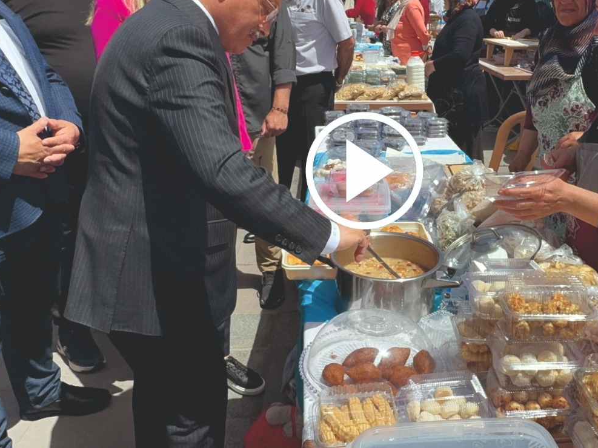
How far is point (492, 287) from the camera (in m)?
1.37
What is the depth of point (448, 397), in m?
1.20
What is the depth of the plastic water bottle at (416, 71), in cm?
473.8
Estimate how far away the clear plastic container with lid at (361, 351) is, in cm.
151.8
